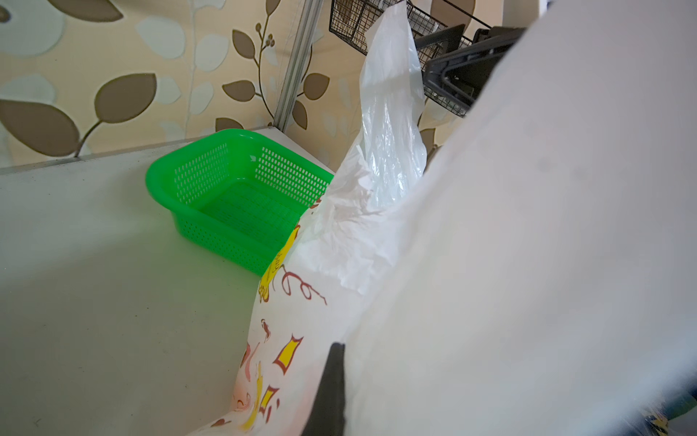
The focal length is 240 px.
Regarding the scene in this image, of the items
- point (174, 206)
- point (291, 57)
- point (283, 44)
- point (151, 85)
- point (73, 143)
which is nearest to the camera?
point (174, 206)

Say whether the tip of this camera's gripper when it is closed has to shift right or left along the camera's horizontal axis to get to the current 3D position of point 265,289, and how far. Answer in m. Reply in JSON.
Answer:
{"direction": "left", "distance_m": 0.049}

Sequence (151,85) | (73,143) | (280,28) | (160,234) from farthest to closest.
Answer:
(280,28) → (151,85) → (73,143) → (160,234)

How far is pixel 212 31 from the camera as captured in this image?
48.6 cm

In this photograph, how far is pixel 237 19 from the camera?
51.8 cm

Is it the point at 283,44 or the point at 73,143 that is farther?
the point at 283,44

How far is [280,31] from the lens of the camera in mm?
628

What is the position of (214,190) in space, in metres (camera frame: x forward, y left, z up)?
(0.464, 0.254, 0.048)

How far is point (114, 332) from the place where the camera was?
0.886 feet

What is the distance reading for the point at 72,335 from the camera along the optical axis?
0.833ft

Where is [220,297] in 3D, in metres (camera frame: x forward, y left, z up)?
(0.346, 0.182, -0.107)

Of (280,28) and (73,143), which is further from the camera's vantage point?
(280,28)

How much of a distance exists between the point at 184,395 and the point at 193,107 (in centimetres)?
52.4

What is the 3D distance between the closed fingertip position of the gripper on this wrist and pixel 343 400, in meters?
0.027

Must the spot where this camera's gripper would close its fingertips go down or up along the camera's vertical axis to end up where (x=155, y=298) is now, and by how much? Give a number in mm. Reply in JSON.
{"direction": "down", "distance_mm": 46}

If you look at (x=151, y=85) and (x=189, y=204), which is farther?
(x=151, y=85)

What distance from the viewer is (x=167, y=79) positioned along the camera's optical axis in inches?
18.35

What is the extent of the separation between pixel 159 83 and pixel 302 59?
40.0 centimetres

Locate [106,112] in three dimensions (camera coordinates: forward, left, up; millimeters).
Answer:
(413, 412, 168)

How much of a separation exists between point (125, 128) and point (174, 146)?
0.078 meters

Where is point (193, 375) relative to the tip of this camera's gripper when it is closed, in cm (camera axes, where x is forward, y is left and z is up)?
(18.0, 17.5, -11.8)

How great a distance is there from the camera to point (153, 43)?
0.415 metres

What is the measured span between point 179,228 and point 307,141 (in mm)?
541

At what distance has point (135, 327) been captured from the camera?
0.922 feet

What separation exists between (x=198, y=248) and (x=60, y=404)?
199mm

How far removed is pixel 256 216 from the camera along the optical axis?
1.560 ft

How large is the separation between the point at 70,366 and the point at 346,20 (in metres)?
0.773
